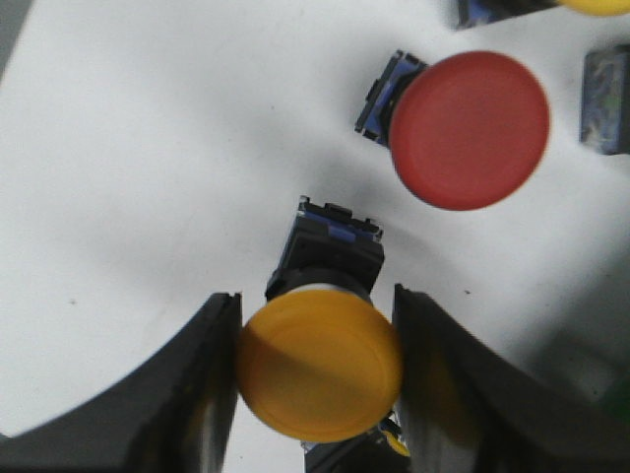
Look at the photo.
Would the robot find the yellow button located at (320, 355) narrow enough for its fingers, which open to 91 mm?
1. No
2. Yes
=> 2. Yes
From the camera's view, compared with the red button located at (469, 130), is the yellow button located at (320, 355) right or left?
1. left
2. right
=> 1. left
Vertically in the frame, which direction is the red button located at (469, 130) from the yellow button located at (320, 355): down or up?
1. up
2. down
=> 1. up
